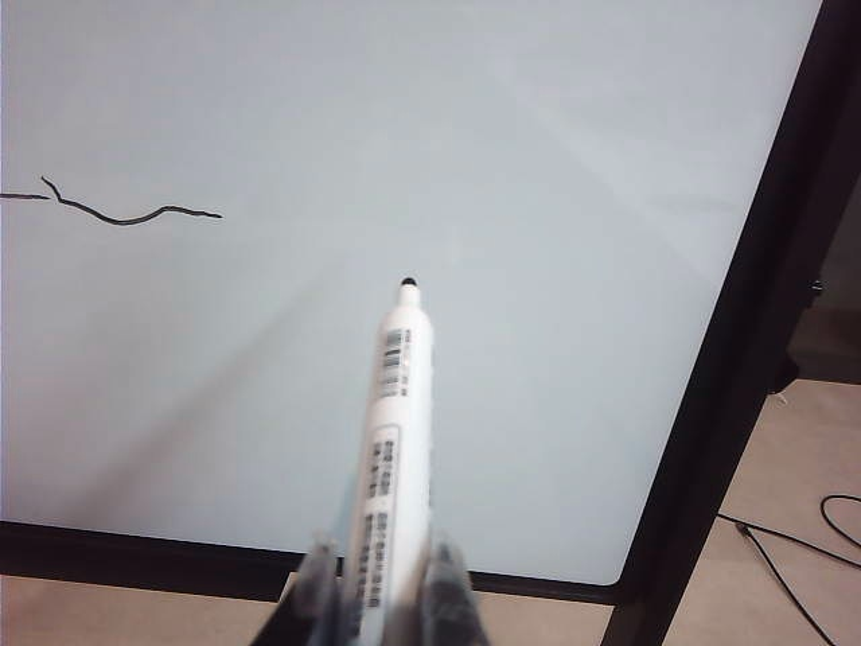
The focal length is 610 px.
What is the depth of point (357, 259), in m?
0.315
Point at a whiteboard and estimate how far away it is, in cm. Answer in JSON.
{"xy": [405, 121], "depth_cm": 28.5}
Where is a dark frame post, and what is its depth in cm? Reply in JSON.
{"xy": [754, 310], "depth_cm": 30.9}
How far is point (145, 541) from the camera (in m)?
0.407
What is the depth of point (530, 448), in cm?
36.3
